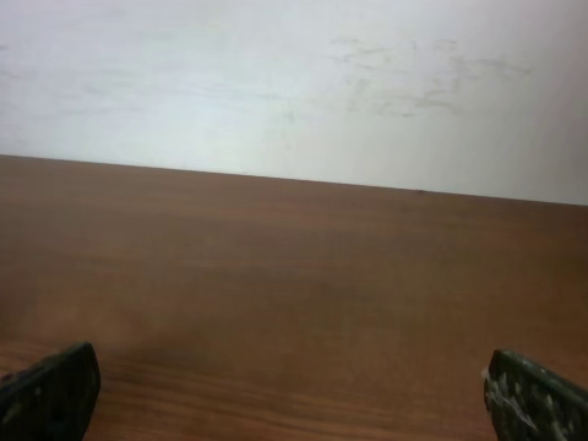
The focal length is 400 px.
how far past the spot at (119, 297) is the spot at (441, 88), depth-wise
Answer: About 17.1 centimetres.
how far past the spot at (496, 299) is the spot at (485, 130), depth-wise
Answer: About 17.1 centimetres.
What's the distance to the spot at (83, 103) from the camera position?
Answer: About 61.8 centimetres.
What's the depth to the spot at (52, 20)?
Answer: About 56.4 centimetres.
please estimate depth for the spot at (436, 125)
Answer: About 56.8 centimetres.
